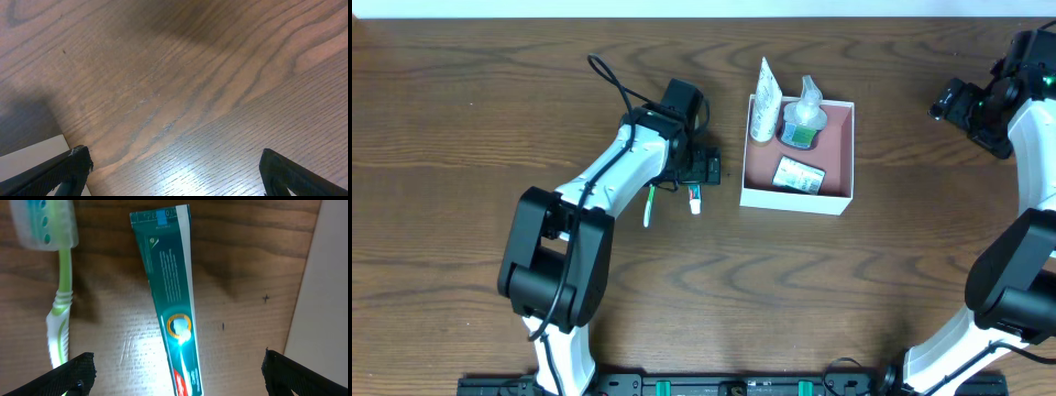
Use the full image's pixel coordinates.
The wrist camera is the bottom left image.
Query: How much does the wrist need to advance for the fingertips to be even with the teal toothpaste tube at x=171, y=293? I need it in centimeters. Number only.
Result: 1.9
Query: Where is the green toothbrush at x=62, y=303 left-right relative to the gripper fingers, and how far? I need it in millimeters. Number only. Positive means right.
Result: -62
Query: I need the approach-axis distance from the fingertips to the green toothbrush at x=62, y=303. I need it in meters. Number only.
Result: 0.016
